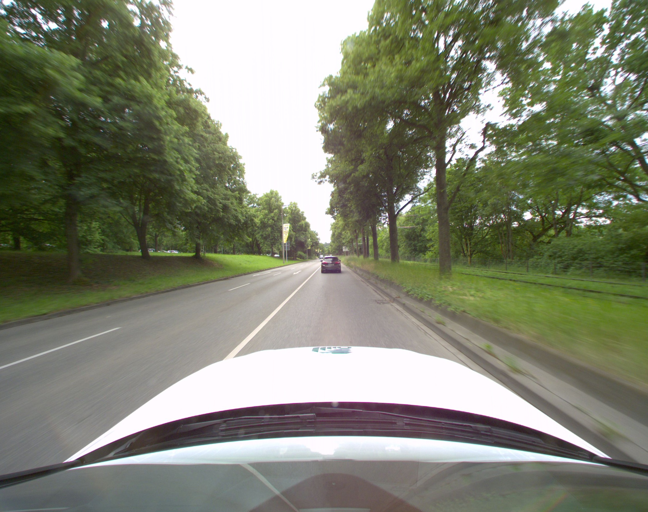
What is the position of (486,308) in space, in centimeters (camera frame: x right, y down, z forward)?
(268, 91, 410)

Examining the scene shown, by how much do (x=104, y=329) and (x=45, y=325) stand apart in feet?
7.42

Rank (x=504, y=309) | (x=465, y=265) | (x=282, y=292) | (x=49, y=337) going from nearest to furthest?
1. (x=504, y=309)
2. (x=49, y=337)
3. (x=282, y=292)
4. (x=465, y=265)

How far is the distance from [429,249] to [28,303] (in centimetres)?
5537

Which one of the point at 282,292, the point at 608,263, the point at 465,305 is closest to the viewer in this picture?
the point at 465,305

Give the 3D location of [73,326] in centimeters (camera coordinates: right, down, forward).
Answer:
(-617, 173, 587)

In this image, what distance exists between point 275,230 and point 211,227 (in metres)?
32.8

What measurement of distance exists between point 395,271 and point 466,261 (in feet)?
91.4

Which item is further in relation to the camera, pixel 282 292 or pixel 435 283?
pixel 282 292

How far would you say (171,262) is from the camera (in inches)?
848

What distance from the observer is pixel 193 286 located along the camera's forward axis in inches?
556

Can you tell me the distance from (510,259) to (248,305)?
28.0m

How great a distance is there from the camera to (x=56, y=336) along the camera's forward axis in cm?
505

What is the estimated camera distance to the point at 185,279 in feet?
53.4

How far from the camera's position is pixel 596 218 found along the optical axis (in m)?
31.2

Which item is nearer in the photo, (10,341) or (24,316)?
(10,341)

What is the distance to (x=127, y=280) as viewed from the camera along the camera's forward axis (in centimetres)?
1366

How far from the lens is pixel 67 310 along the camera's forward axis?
7.44 metres

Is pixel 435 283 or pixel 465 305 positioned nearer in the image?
pixel 465 305

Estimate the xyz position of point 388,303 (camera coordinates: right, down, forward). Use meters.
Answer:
(1.89, 1.51, 7.64)

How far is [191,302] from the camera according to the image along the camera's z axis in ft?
28.4

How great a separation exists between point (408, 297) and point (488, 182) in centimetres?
396

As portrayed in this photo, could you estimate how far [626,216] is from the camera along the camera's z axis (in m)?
14.7
